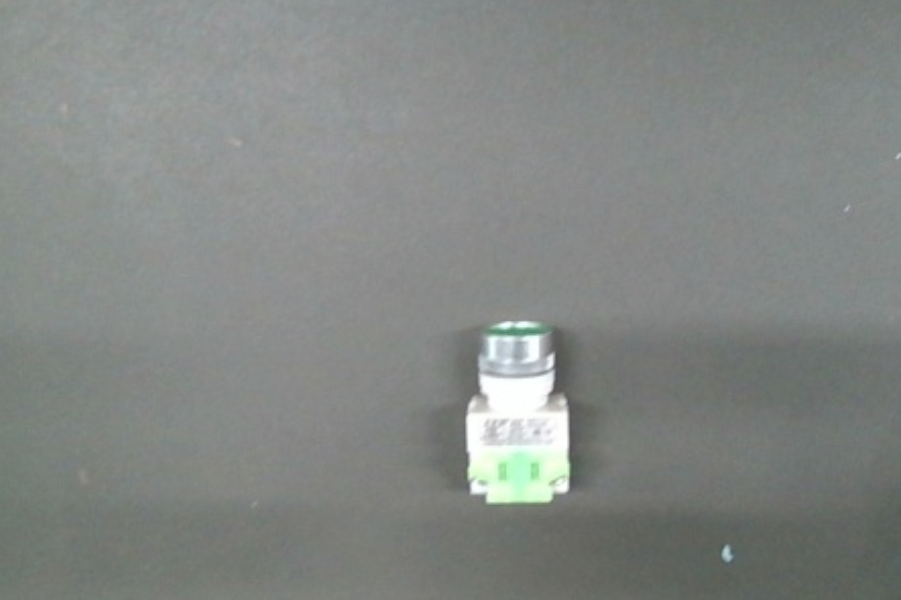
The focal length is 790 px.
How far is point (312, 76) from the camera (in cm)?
28.6
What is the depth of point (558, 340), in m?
0.305
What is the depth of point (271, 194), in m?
0.296
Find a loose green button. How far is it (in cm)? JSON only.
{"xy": [519, 417], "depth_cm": 28.5}
